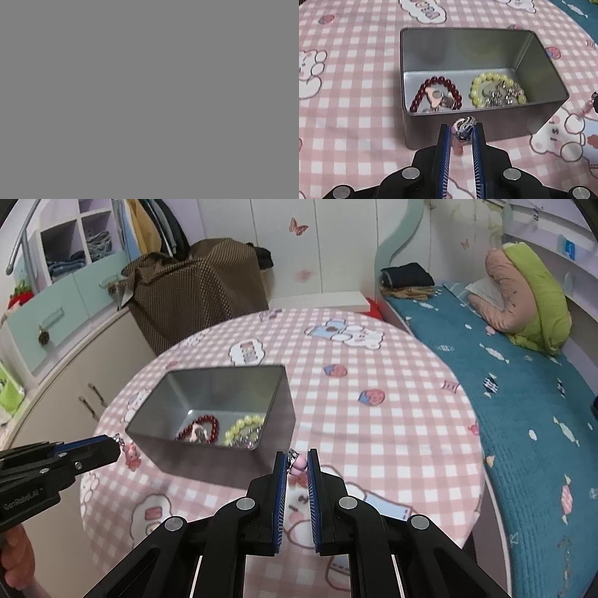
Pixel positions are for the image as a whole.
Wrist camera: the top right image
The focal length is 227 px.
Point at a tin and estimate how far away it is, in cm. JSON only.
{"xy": [425, 125], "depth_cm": 16.6}
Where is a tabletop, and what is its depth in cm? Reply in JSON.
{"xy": [345, 121], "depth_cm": 20.5}
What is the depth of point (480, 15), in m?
0.36
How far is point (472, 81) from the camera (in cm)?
26.2
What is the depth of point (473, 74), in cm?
27.4
